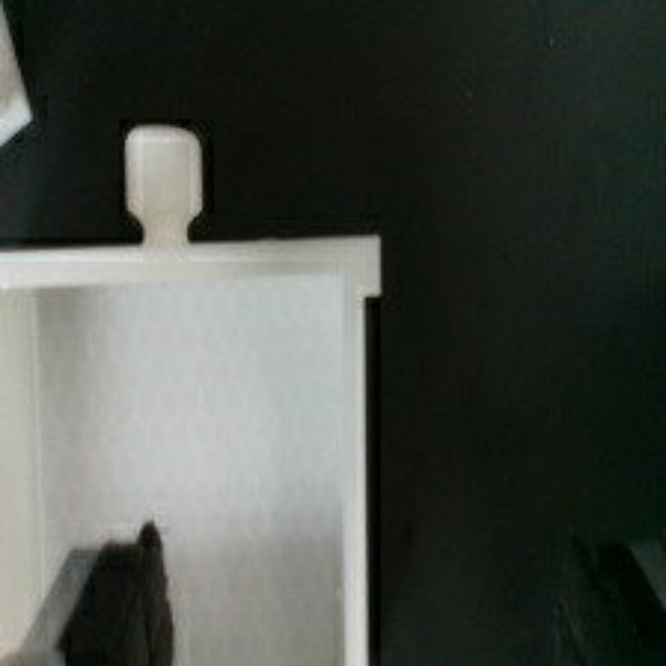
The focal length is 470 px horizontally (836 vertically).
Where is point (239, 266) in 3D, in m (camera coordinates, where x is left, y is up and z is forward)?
(0.023, 0.008, 0.108)

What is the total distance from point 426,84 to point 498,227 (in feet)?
0.11

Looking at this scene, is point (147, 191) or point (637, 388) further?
point (637, 388)

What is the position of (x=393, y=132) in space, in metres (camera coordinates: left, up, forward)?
(-0.018, 0.035, 0.150)

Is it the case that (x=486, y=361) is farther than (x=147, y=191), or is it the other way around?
(x=486, y=361)

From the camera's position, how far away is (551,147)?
0.494 feet

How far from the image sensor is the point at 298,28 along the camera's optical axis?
14.8 centimetres

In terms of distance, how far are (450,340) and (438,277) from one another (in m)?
0.01

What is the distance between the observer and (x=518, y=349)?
15.3cm

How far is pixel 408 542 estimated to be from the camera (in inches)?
6.06

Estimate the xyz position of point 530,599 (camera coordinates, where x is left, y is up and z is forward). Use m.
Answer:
(-0.063, -0.050, 0.155)

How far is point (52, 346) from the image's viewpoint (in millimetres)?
148

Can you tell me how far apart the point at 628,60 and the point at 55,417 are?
19.3 centimetres

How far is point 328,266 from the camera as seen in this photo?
0.357 ft

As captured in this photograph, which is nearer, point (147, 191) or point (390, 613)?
point (147, 191)

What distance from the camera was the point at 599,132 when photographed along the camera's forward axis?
15.1 centimetres

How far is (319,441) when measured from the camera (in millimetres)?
151

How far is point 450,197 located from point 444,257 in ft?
0.04

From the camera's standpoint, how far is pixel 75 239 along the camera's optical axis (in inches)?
5.84

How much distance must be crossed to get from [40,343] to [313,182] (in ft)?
0.30

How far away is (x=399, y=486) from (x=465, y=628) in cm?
3.4
